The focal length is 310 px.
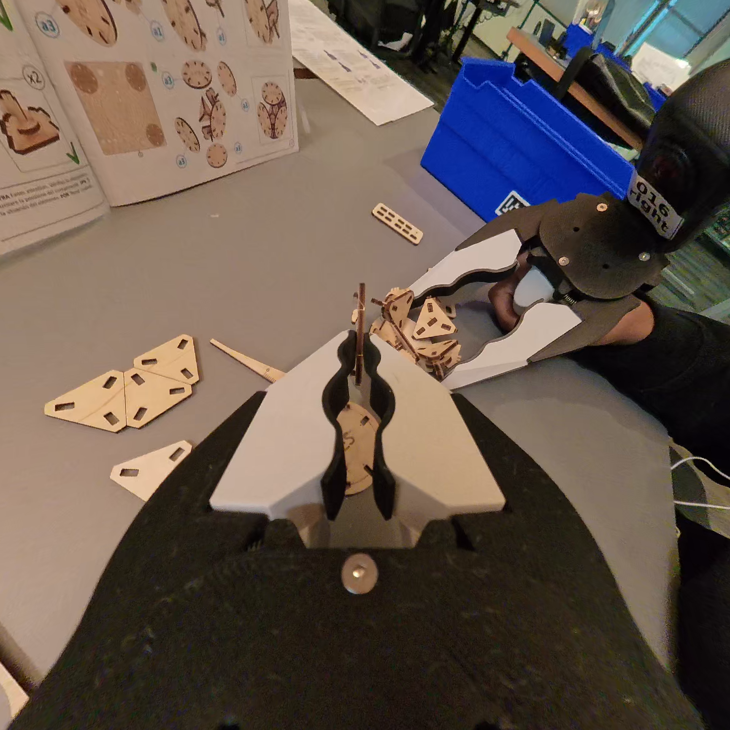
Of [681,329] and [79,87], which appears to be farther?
[681,329]

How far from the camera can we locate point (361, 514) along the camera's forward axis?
16.0 cm

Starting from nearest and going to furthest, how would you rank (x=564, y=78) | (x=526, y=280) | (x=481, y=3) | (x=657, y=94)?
(x=526, y=280) → (x=564, y=78) → (x=657, y=94) → (x=481, y=3)

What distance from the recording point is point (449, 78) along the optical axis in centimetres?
331.7

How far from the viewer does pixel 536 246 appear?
212 mm

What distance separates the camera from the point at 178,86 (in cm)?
18.6

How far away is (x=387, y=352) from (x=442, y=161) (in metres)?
0.37

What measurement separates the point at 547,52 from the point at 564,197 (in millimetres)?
1439

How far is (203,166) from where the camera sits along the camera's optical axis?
220mm

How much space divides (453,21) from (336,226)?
205.28 inches

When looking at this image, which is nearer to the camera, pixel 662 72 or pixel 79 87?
pixel 79 87

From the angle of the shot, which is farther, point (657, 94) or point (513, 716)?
point (657, 94)

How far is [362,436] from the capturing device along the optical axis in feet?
0.58

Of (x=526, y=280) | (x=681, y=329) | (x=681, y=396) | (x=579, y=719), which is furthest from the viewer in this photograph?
(x=681, y=396)

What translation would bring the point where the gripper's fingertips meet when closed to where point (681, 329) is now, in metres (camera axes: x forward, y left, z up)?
(0.105, -0.266, 0.016)

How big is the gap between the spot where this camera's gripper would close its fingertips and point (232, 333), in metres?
0.08

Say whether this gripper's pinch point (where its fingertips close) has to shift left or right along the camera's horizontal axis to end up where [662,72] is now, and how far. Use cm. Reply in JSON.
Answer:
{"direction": "right", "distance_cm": 163.4}

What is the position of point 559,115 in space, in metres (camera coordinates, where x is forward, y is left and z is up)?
(0.432, -0.274, 0.351)

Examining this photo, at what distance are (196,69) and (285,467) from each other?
0.26 meters

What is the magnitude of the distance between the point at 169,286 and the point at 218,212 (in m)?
0.08

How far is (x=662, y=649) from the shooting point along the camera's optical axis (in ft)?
0.64

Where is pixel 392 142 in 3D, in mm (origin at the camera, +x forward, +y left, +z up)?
(395, -36, 287)

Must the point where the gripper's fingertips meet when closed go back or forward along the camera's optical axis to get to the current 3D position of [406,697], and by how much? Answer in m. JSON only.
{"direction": "back", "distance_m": 0.114}

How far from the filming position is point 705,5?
12.603ft

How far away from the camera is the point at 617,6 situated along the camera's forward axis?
413.4cm

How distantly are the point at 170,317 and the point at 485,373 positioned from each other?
0.621 ft

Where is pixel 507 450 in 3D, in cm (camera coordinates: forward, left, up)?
(7.7, -3.6, -2.2)
